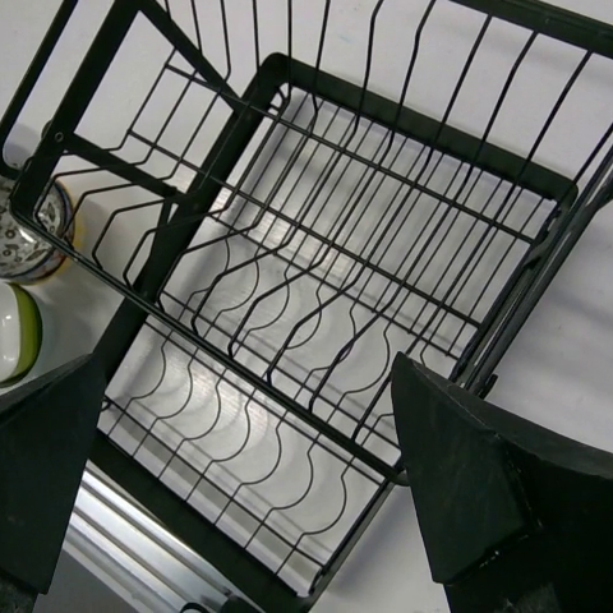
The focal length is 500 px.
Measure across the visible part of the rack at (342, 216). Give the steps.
Physical span: about 26.6 cm
Edge pixels: (40, 48), (502, 353)
Span in the image = sqrt((502 - 40)^2 + (353 - 48)^2) = 554 px
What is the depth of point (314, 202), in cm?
47.6
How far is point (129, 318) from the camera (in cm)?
48.6
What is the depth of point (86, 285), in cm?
56.8
